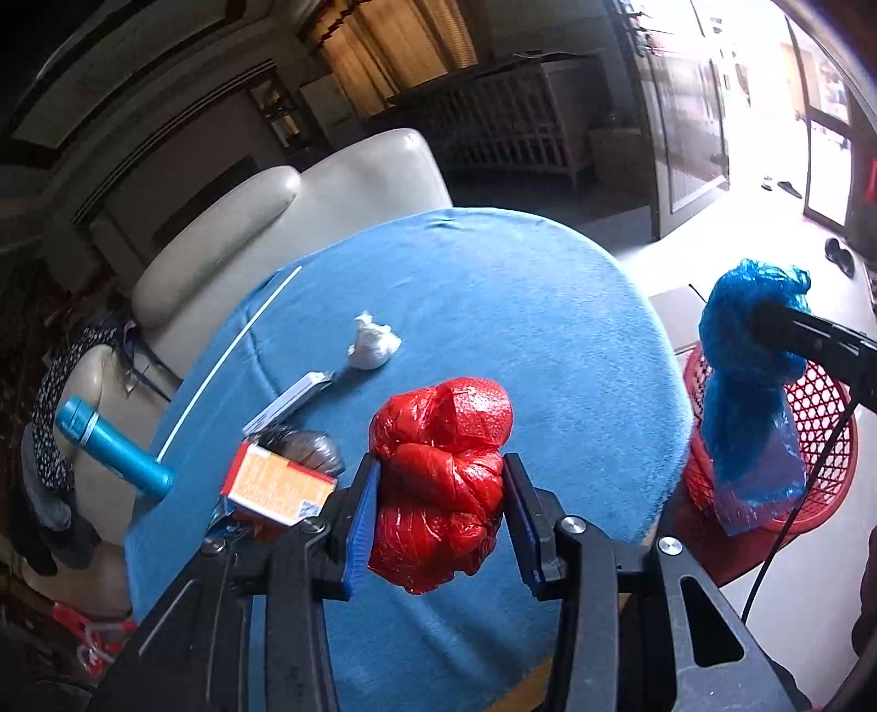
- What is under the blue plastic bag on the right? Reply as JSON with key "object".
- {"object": "red plastic basket"}
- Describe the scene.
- A gripper holds a crumpled red plastic bundle over a table covered with a blue cloth, with a few small items lying on it. Pale padded seating stands behind the table, and an open door lets in bright light on the right. Another gripper at the right holds a blue plastic bag over a basket.
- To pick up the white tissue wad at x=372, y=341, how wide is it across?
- around 4.6 cm
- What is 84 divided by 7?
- It's 12
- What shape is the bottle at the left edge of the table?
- A long cylinder
